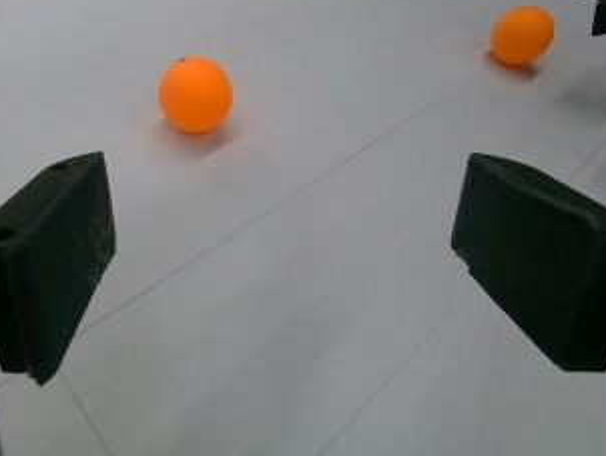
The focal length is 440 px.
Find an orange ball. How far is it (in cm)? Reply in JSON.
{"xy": [195, 89], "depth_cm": 22.2}
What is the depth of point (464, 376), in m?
0.176
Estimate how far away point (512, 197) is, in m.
0.084
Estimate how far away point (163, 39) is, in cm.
30.5
